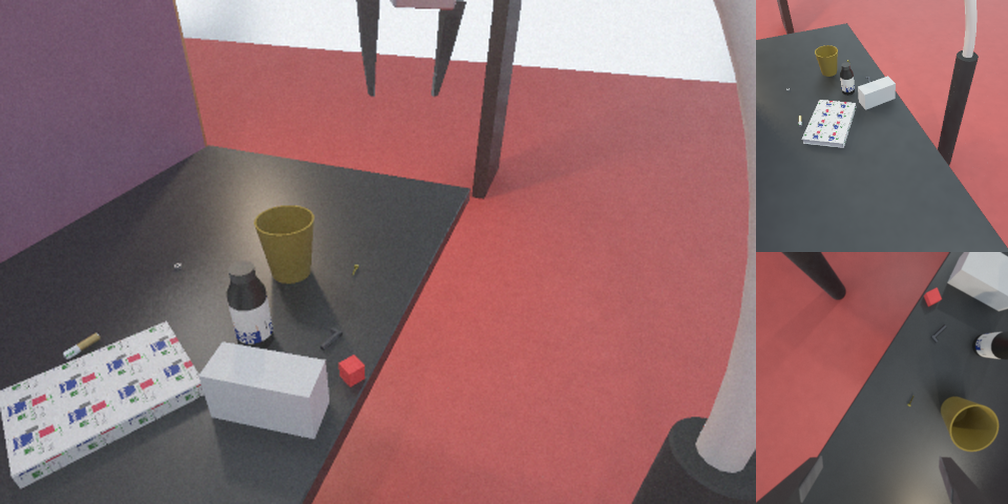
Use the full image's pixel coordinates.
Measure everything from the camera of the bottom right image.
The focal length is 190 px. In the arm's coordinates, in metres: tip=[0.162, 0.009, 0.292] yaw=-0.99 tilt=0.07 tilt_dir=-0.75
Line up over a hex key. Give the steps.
Hex key: at (937, 333)
Where the gripper would land: (883, 377)
Gap right in the picture ≈ 0.111 m
Gap up in the picture ≈ 0.090 m
Picture right, in the arm's axes = (cos(yaw), sin(yaw)) = (cos(-0.99), sin(-0.99)) = (0.549, -0.836)
Picture up, in the arm's axes = (-sin(yaw), cos(yaw)) = (0.836, 0.549)
Move = gap right × picture right + gap up × picture up = 0.111 × (0.549, -0.836) + 0.090 × (0.836, 0.549) = (0.136, -0.043) m
Target = tip + move = (0.162, 0.009) + (0.136, -0.043) = (0.298, -0.034) m
Length of the move = √(0.136² + (-0.043)²) = 0.143 m
Lined up already (within 0.02 m)? 0.143 ≥ 0.02, so no
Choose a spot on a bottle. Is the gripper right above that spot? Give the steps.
Bottle: at (1002, 345)
Where the gripper would land: (883, 377)
Gap right in the picture ≈ 0.193 m
Gap up in the picture ≈ 0.067 m
Picture right, in the arm's axes = (cos(yaw), sin(yaw)) = (cos(-0.99), sin(-0.99)) = (0.549, -0.836)
Picture up, in the arm's axes = (-sin(yaw), cos(yaw)) = (0.836, 0.549)
Move = gap right × picture right + gap up × picture up = 0.193 × (0.549, -0.836) + 0.067 × (0.836, 0.549) = (0.162, -0.125) m
Target = tip + move = (0.162, 0.009) + (0.162, -0.125) = (0.324, -0.116) m
Length of the move = √(0.162² + (-0.125)²) = 0.205 m
Lined up (within 0.02 m)? 0.205 ≥ 0.02, so no
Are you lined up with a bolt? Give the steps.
Bolt: at (909, 404)
Where the gripper would land: (883, 377)
Gap right in the picture ≈ 0.057 m
Gap up in the picture ≈ -0.058 m
Picture right, in the arm's axes = (cos(yaw), sin(yaw)) = (cos(-0.99), sin(-0.99)) = (0.549, -0.836)
Picture up, in the arm's axes = (-sin(yaw), cos(yaw)) = (0.836, 0.549)
Move = gap right × picture right + gap up × picture up = 0.057 × (0.549, -0.836) + (-0.058) × (0.836, 0.549) = (-0.017, -0.079) m
Target = tip + move = (0.162, 0.009) + (-0.017, -0.079) = (0.145, -0.070) m
Length of the move = √((-0.017)² + (-0.079)²) = 0.081 m
Lined up (within 0.02 m)? 0.081 ≥ 0.02, so no
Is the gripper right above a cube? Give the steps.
Cube: at (932, 297)
Where the gripper would land: (883, 377)
Gap right in the picture ≈ 0.094 m
Gap up in the picture ≈ 0.155 m
Picture right, in the arm's axes = (cos(yaw), sin(yaw)) = (cos(-0.99), sin(-0.99)) = (0.549, -0.836)
Picture up, in the arm's axes = (-sin(yaw), cos(yaw)) = (0.836, 0.549)
Move = gap right × picture right + gap up × picture up = 0.094 × (0.549, -0.836) + 0.155 × (0.836, 0.549) = (0.181, 0.007) m
Target = tip + move = (0.162, 0.009) + (0.181, 0.007) = (0.343, 0.016) m
Length of the move = √(0.181² + 0.007²) = 0.181 m
Lined up (within 0.02 m)? 0.181 ≥ 0.02, so no
